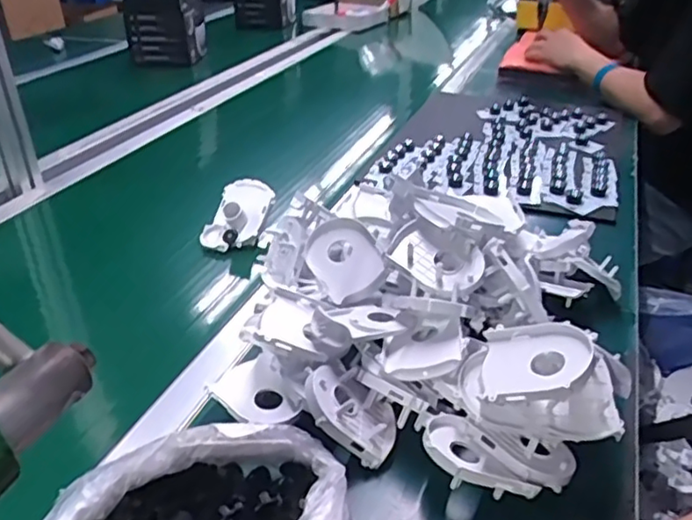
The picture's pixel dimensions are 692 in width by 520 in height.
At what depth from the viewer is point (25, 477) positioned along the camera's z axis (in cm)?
123.1

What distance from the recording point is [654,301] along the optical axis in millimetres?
866

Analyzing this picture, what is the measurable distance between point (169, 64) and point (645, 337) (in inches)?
45.80

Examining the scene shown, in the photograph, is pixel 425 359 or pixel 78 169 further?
pixel 78 169

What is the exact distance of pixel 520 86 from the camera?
1.206 metres

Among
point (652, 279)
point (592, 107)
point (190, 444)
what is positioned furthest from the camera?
point (652, 279)

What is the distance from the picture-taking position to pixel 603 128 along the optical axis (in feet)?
3.362

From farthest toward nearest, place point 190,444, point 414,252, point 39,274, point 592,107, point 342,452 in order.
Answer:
point 592,107, point 39,274, point 414,252, point 342,452, point 190,444

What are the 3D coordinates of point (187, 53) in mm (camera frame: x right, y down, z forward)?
(-364, -475, 1457)

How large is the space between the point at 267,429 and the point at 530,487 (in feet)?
0.621

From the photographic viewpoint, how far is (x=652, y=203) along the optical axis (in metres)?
1.164

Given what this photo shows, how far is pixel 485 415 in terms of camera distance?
0.464 m

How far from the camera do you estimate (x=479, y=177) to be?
2.952 ft

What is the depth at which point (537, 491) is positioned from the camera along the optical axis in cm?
43.9

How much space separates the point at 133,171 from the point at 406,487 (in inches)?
42.13

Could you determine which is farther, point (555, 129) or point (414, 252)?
point (555, 129)

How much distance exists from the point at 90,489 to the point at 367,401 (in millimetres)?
212

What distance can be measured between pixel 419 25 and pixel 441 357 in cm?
158.6

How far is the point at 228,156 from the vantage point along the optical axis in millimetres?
1850

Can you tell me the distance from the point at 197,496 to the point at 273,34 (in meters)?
1.580

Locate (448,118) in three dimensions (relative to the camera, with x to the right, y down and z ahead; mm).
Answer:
(193, -267, 1197)

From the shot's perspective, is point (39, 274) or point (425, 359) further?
point (39, 274)

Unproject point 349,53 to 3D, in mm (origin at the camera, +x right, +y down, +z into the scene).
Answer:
(12, -629, 1932)
